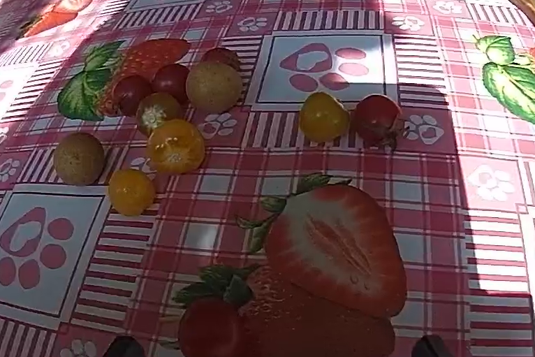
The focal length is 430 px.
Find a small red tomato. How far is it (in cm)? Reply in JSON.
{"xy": [211, 329], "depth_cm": 13.1}
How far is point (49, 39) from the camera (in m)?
0.295
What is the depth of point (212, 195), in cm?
18.0
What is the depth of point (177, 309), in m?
0.155
